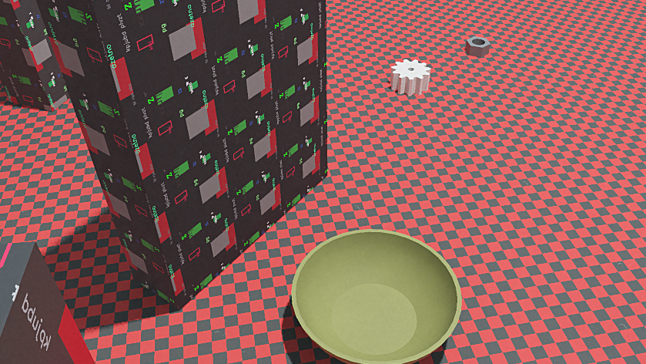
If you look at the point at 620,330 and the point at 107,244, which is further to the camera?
the point at 107,244

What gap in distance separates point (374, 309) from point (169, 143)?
0.193 metres

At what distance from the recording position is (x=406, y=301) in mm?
443

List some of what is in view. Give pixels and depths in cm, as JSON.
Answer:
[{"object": "nut", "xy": [477, 46], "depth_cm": 71.7}, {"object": "bowl", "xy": [376, 298], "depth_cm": 44.5}, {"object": "gear", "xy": [410, 77], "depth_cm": 65.0}]

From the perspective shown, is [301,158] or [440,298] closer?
[440,298]

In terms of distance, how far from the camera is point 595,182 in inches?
21.56

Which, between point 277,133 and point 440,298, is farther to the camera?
point 277,133

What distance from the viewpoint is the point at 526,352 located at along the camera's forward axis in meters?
0.413

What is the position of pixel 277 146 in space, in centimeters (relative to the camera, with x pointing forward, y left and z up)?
(46.7, 3.6, 2.8)

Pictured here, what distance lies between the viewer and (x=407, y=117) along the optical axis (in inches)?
24.79

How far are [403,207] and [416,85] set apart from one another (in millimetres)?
190

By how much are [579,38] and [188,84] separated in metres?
0.591

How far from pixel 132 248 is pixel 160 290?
0.039m

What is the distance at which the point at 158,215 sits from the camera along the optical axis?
1.253ft

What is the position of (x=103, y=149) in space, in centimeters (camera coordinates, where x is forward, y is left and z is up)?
(36.6, 13.7, 2.0)

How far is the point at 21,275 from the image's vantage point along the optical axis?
0.679 ft

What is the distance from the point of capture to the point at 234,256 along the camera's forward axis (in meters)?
0.477

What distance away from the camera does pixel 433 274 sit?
17.20 inches
